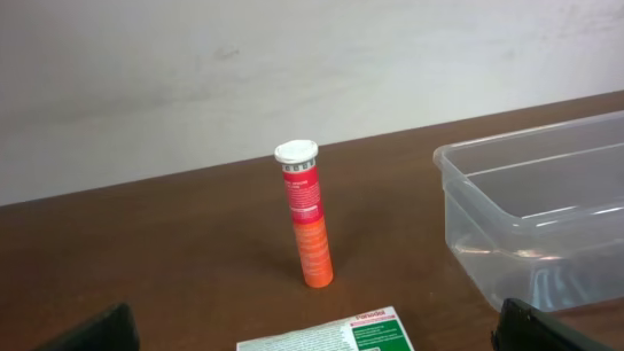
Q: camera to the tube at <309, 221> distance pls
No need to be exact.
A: About 31 cm.
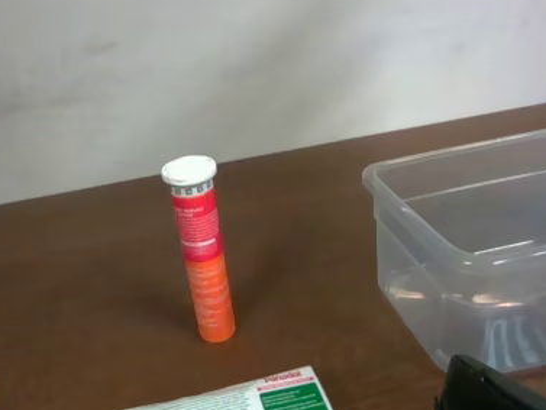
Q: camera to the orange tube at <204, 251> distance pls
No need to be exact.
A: About 30 cm.
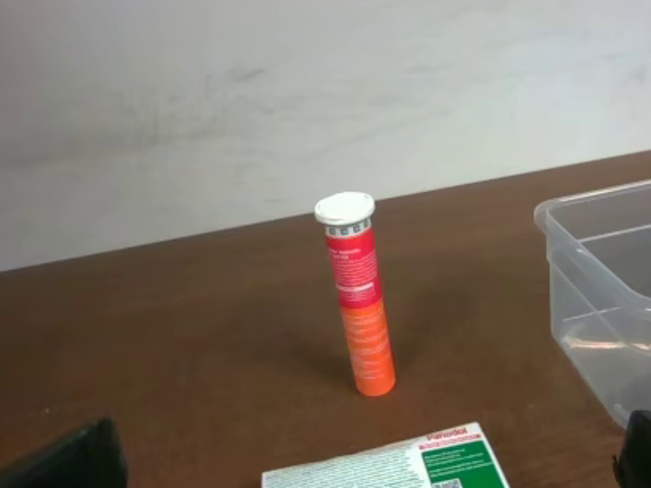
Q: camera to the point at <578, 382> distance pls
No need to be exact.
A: About 31 cm.
